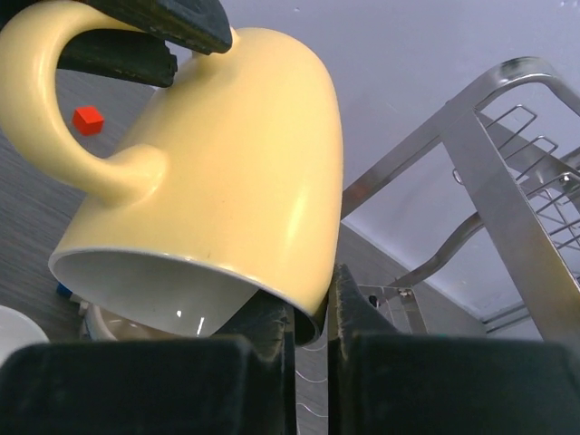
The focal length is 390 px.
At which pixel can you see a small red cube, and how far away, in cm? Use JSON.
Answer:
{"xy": [87, 120], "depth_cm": 51.3}

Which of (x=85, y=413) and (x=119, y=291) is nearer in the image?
(x=85, y=413)

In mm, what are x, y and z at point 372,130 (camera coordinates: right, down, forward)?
(136, -142, 638)

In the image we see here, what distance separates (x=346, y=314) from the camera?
0.296 ft

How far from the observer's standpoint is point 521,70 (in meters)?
0.256

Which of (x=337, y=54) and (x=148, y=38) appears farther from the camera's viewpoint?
(x=337, y=54)

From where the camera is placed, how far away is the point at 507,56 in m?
0.518

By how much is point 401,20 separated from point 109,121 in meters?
0.425

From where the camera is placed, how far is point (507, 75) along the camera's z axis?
10.15 inches

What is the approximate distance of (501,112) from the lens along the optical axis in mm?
567

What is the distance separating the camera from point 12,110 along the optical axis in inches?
2.95

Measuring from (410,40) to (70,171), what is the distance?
1.822 ft

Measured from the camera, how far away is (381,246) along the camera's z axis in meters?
0.780

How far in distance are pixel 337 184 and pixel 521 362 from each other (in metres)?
0.093

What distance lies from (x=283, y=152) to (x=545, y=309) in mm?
187

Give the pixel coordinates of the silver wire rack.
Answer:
(504, 180)

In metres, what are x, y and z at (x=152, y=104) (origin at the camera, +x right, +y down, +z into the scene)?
(-0.040, -0.034, 0.120)

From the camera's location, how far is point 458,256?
762 mm
